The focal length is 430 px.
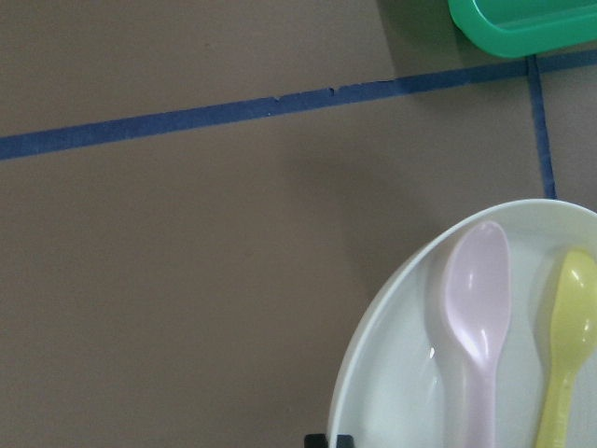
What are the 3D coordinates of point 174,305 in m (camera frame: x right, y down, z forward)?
(-0.061, 0.039, 0.214)

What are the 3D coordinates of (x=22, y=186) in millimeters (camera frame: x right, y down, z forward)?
(-122, -18, 192)

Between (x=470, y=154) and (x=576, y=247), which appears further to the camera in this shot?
(x=470, y=154)

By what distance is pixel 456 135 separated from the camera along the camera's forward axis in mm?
255

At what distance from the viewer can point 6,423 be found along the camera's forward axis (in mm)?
195

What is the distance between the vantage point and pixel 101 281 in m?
0.204

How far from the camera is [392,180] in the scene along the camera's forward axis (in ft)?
0.800

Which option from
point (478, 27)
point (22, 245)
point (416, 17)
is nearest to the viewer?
point (22, 245)

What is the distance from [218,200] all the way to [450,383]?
5.36 inches

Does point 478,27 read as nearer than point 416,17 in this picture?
Yes

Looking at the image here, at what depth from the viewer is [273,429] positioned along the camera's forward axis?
0.758 feet

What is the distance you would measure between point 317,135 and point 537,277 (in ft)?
0.416

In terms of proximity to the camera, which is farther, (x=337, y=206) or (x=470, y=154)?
(x=470, y=154)

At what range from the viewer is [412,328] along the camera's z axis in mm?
179

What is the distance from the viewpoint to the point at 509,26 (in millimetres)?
254

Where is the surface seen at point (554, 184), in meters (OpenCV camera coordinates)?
(0.165, -0.027, 0.280)

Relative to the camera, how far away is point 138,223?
0.207 meters

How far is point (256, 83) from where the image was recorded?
0.220 metres

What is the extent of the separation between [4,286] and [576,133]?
33.7 centimetres

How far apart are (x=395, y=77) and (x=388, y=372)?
0.519 ft

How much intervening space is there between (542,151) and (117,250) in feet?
0.844

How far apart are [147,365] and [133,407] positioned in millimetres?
21

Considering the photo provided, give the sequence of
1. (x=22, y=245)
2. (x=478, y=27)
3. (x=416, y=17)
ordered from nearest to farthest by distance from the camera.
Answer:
(x=22, y=245), (x=478, y=27), (x=416, y=17)
